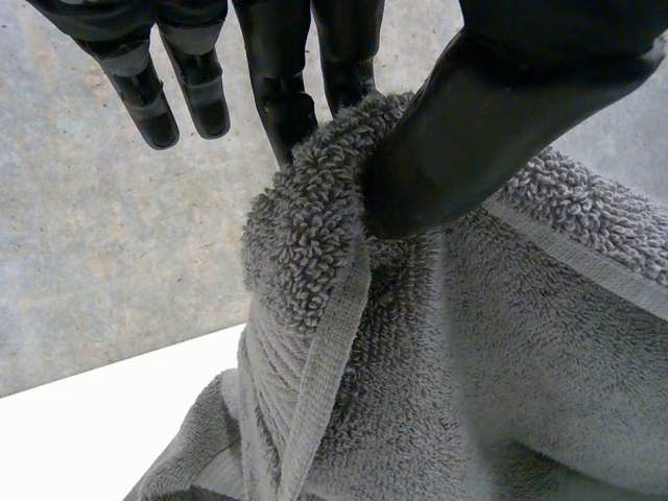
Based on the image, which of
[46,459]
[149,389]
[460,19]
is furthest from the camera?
[460,19]

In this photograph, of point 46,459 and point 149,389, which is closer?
point 46,459

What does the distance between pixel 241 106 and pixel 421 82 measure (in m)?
0.35

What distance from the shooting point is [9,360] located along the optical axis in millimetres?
576

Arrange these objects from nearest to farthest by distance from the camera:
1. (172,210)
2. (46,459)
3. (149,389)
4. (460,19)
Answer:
(46,459), (149,389), (172,210), (460,19)

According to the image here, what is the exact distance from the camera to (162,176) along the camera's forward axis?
0.62 metres

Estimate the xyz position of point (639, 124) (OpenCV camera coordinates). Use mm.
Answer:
(764, -325, 1019)

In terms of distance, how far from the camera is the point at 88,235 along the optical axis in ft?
1.95

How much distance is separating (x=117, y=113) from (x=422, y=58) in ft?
1.78

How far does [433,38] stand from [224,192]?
49.7 centimetres

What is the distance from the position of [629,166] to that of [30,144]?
4.117 ft

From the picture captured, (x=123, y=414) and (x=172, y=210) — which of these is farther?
(x=172, y=210)

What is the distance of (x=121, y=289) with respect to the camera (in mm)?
621

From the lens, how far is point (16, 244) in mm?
563

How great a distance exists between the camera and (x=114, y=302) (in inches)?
24.36

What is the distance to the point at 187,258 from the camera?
0.65 metres

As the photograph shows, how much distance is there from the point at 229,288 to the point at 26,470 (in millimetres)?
345

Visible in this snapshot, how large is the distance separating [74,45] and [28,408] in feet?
1.62

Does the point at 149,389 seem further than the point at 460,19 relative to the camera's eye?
No

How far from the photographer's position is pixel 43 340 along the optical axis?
1.932 feet

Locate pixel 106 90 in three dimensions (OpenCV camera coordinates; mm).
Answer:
(-327, -235, 583)

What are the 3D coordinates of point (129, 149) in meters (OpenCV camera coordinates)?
(-0.304, -0.154, 0.603)

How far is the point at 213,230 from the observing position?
66.3 centimetres
